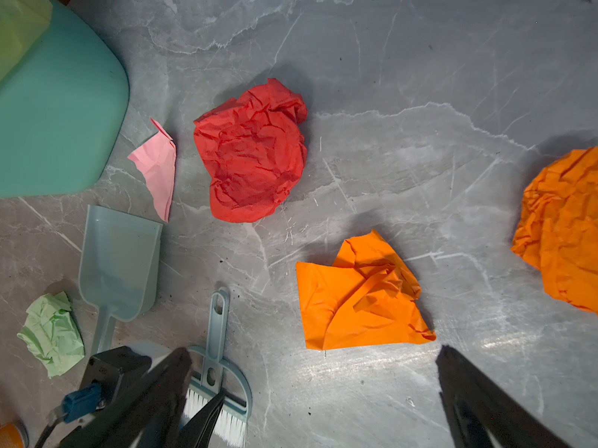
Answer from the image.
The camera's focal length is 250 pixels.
| line length the red scrap at (x=250, y=155) to point (x=509, y=270) (m) | 0.22 |
| camera depth of point (x=509, y=270) (m) | 0.17 |
| the pale blue dustpan at (x=119, y=256) behind the red scrap at (x=250, y=155) (depth) (m) | 0.12 |
| more distant: point (x=119, y=219) or point (x=410, y=114) | point (x=119, y=219) |
